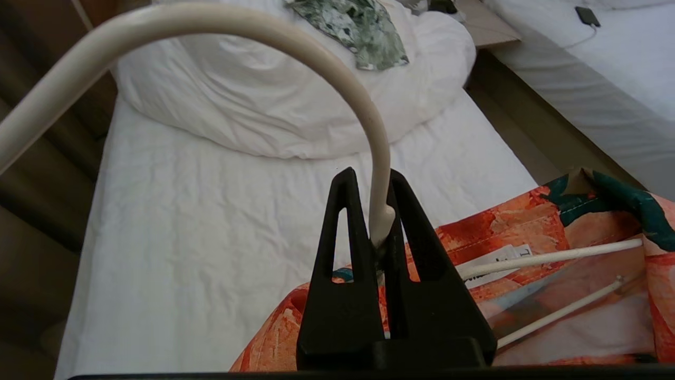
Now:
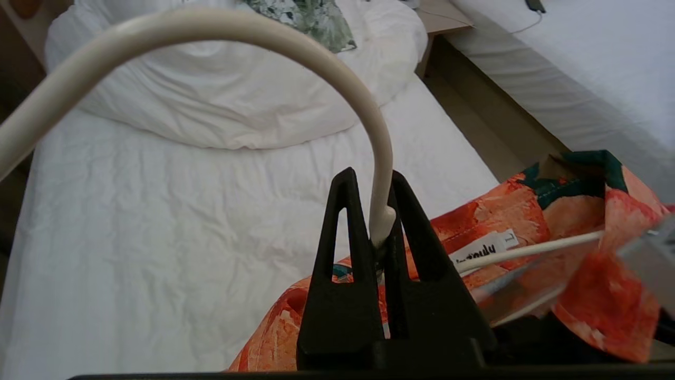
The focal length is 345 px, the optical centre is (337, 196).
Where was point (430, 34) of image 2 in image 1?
[477, 48]
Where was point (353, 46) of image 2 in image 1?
[406, 61]
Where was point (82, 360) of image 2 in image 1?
[145, 353]
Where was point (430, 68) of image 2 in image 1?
[472, 81]
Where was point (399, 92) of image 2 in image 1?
[447, 107]
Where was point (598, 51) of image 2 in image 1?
[661, 67]
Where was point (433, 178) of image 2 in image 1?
[483, 195]
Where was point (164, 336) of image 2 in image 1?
[219, 337]
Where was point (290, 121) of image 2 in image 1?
[341, 133]
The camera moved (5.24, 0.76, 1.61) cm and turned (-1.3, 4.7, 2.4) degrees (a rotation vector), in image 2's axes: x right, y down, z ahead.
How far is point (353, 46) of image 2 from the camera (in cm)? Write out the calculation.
Match in image 1: (406, 61)
Lens distortion: small
Corrected for the turn = (406, 61) rotated by (1.3, -4.7, -2.4) degrees = (372, 51)
Disparity in x = 372 - 353 = 19 px
Pixels from centre = 372 - 337 = 35 px
Depth = (focal length · move right - pixels from centre · move ahead) / disparity = (345 · 5.24 - 35 · 1.61) / 19 = (1807.8 - 56.35) / 19 = 1751.45 / 19 = 92.2 cm
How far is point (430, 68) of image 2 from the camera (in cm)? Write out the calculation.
Match in image 1: (472, 81)
Lens distortion: small
Corrected for the turn = (472, 81) rotated by (1.3, -4.7, -2.4) degrees = (436, 71)
Disparity in x = 436 - 430 = 6 px, too small to triangulate
Depth ≈ 224.3 cm
